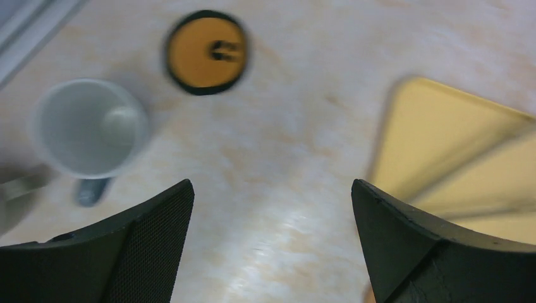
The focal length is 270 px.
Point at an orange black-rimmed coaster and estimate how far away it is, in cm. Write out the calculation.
Pixel: (205, 50)
Opposite edges: (164, 52), (248, 52)
Span in pixels = 248 − 164 = 84 px
Physical span ≈ 8.4 cm
Depth = focal length × physical span / span in pixels = 270 × 8.4 / 84 = 27.0 cm
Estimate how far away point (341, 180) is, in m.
0.327
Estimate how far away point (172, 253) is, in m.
0.117
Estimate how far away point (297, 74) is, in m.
0.303
